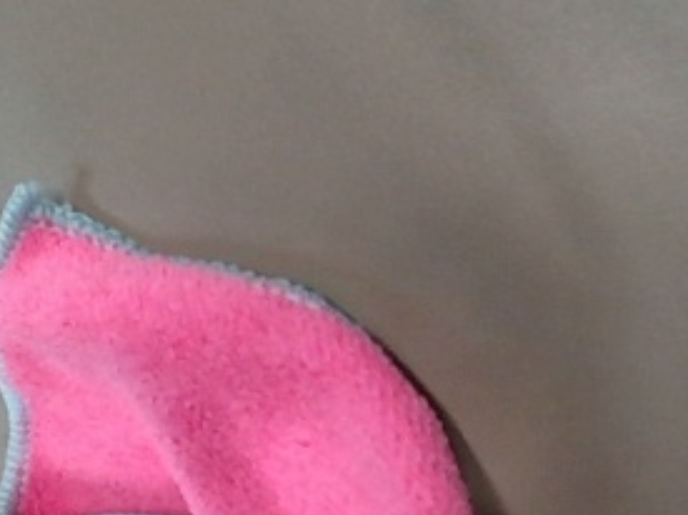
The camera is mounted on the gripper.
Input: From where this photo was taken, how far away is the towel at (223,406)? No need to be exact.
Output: 7 inches
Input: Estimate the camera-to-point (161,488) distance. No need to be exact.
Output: 8 inches
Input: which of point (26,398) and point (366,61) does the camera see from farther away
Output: point (26,398)
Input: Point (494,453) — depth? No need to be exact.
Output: 7 inches
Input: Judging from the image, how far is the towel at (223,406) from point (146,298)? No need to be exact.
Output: 1 inch
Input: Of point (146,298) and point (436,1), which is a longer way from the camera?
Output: point (146,298)
